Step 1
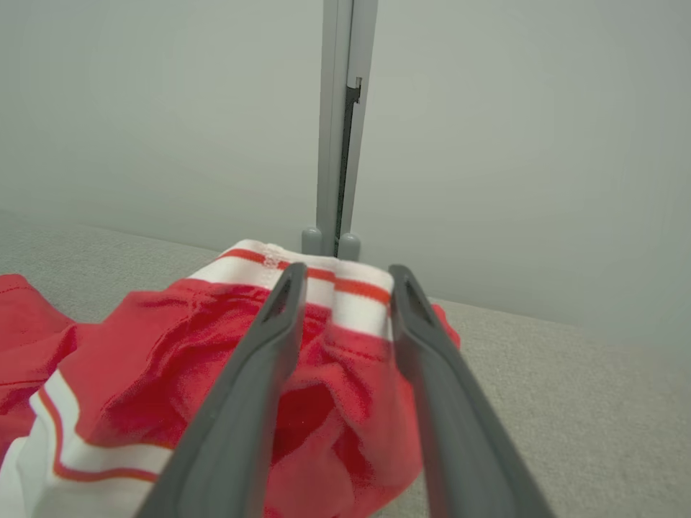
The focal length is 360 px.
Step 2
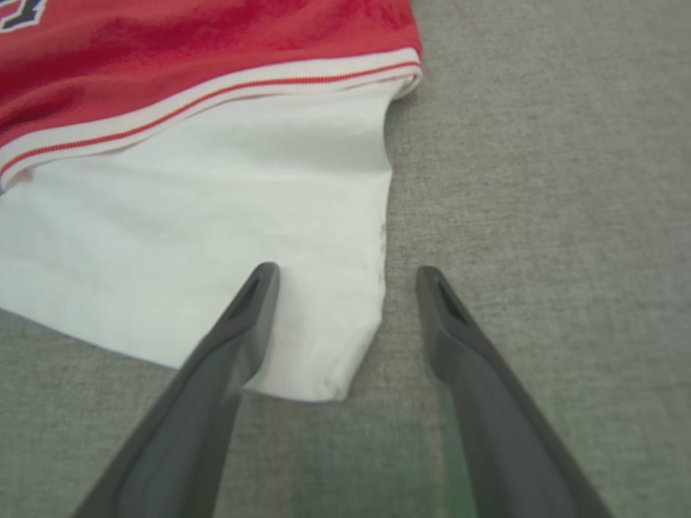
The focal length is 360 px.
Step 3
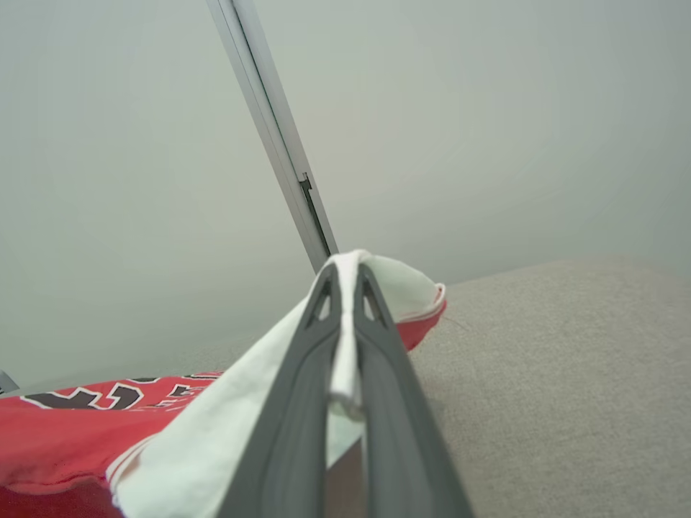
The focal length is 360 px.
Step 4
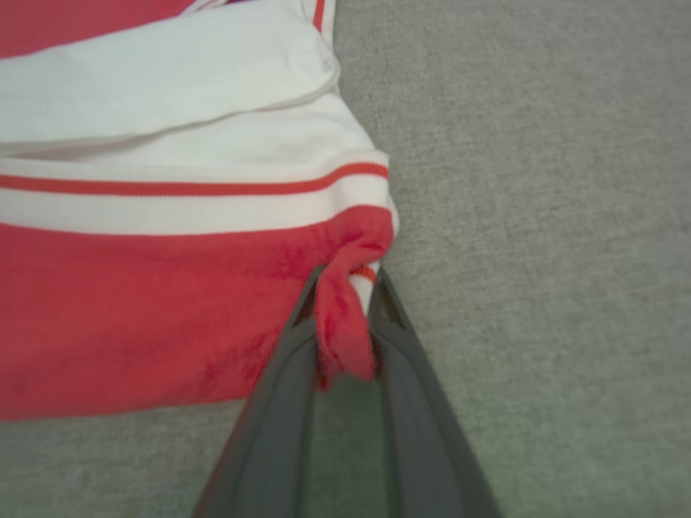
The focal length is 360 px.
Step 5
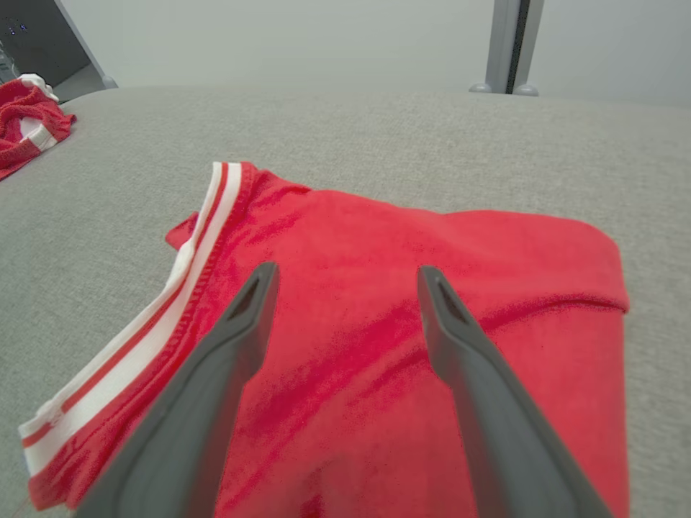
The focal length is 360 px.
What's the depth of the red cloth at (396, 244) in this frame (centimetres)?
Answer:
Roughly 16.2 cm.
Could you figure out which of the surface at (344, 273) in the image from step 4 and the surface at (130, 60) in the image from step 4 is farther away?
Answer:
The surface at (130, 60) in the image from step 4.
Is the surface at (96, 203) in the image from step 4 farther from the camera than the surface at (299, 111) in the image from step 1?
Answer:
No.
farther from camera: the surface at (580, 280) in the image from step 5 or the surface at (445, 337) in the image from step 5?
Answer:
The surface at (580, 280) in the image from step 5.
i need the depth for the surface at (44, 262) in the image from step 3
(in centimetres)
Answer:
Roughly 78.6 cm.
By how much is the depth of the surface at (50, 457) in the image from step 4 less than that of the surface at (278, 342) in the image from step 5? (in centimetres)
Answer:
6.1 cm.
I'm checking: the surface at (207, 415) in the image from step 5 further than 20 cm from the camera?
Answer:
No.
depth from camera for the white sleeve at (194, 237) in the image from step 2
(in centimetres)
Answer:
Roughly 11.1 cm.
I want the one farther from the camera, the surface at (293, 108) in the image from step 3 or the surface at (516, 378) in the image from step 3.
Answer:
The surface at (293, 108) in the image from step 3.
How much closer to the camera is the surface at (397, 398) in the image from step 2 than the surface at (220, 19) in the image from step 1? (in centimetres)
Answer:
38.4 cm.
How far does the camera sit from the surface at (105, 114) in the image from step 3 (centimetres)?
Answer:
Roughly 63.4 cm.
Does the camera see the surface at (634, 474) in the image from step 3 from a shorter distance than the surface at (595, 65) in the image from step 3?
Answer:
Yes.
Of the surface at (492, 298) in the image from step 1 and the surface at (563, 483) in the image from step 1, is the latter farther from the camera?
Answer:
No.
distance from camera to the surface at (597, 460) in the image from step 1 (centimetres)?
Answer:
Roughly 22.8 cm.
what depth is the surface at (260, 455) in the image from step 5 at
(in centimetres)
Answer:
Roughly 13.0 cm.
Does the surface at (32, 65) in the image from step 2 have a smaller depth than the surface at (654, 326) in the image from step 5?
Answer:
Yes.
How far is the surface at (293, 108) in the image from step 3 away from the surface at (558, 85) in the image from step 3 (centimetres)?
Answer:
Roughly 44.6 cm.
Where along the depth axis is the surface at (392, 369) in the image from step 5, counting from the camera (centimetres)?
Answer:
Roughly 13.5 cm.
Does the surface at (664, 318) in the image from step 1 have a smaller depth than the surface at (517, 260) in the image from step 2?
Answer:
No.
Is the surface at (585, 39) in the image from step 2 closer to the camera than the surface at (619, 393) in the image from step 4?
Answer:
No.
